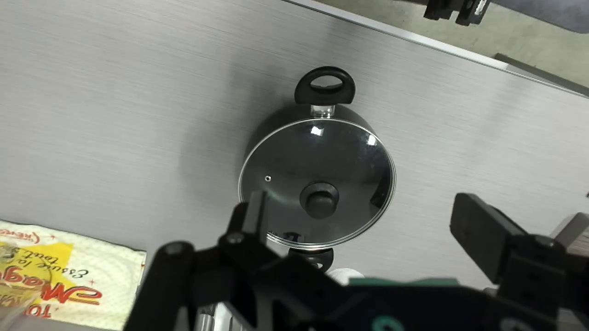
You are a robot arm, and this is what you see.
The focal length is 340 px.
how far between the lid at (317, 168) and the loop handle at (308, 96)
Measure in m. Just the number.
0.114

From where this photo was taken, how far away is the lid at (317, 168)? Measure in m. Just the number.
0.520

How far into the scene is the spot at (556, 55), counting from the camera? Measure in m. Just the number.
1.382

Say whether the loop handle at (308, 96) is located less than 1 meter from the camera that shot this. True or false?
true

